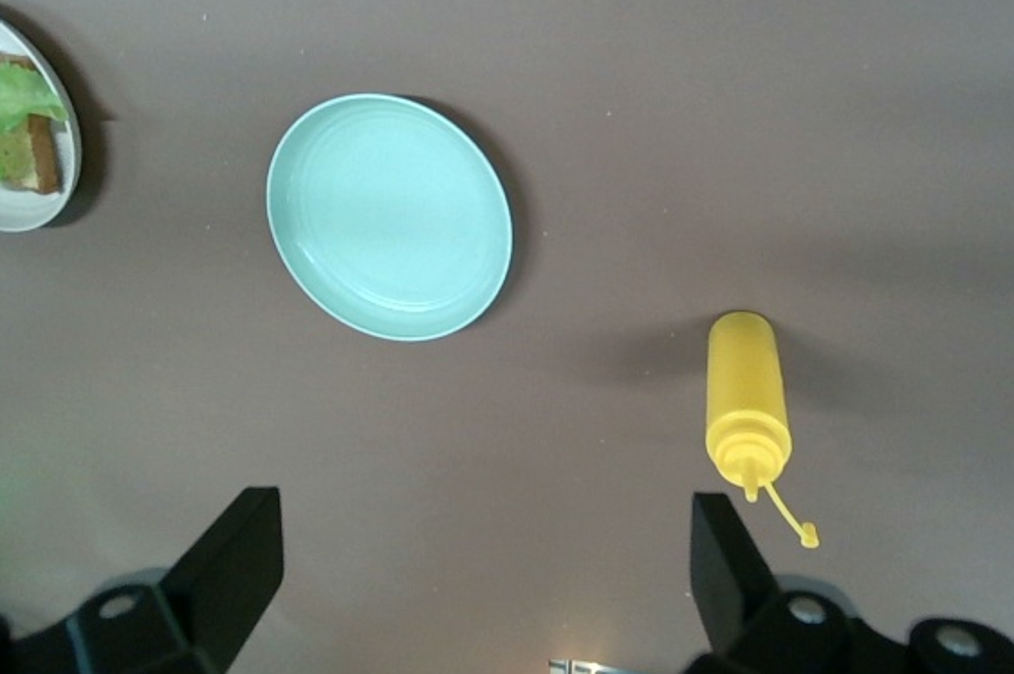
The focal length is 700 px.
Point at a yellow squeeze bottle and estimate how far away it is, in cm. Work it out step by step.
Position in the image: (747, 431)
Edge pixels: (706, 444), (787, 427)
Apparent size = √((787 - 706)² + (444 - 427)²) = 83 px
Real size ≈ 4.5 cm
Depth = focal length × real size / apparent size = 700 × 4.5 / 83 = 38.0 cm
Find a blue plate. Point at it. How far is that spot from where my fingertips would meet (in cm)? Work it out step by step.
Where the fingertips would meet: pixel (492, 507), depth ≈ 16.4 cm
Blue plate: pixel (387, 209), depth ≈ 54.6 cm
Forward = object depth - fingertip depth = 54.6 - 16.4 = 38.2 cm
Right of the fingertips ≈ -10.7 cm
Down from the fingertips ≈ -9.4 cm
Total distance = √(forward² + right² + down²) = √(38.2² + (-10.7)² + (-9.4)²) = 40.8 cm
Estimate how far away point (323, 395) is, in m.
0.642
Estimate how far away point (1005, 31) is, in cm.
41.2
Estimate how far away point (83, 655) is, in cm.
9.5
